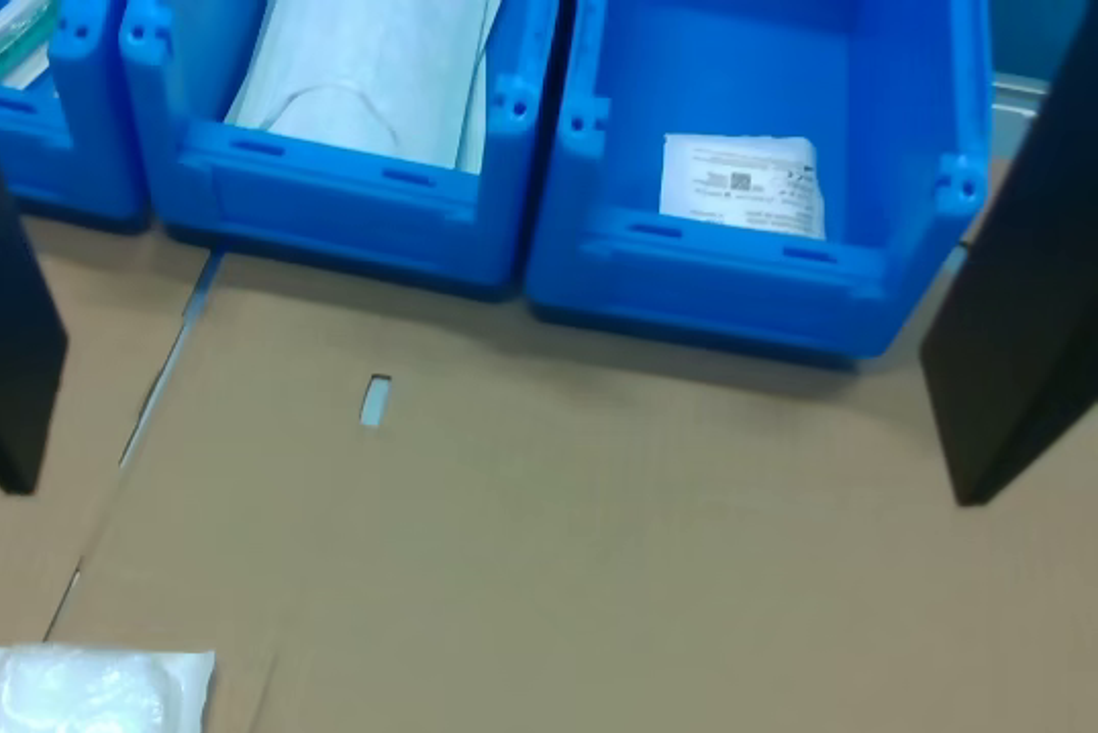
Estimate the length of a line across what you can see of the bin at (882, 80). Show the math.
Real span ≈ 14.9 cm
Edge pixels: (549, 165), (986, 181)
Apparent span = √((986 - 549)² + (181 - 165)²) = 437 px
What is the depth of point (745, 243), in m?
0.484
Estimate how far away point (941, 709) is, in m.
0.433
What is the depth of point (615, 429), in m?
0.498
